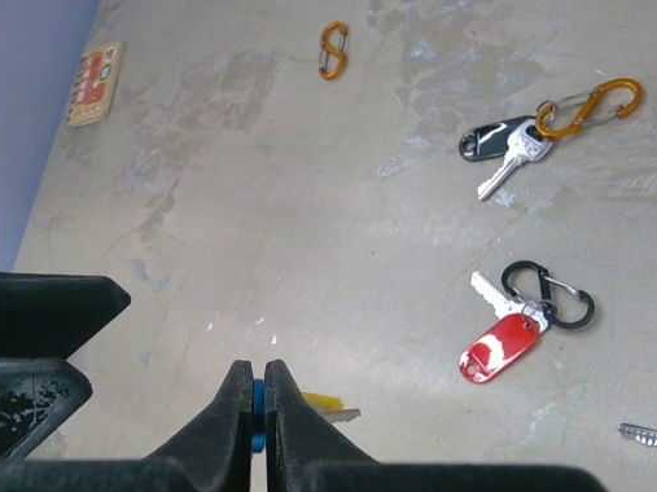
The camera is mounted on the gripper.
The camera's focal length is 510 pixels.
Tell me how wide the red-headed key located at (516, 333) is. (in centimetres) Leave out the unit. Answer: 2.1
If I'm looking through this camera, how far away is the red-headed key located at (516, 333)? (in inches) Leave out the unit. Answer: 11.1
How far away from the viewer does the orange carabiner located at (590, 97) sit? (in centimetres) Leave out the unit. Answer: 28.0
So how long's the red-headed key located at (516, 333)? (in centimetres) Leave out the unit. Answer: 4.9
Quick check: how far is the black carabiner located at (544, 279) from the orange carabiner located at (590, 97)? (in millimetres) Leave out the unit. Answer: 105
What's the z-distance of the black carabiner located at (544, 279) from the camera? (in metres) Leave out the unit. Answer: 0.275
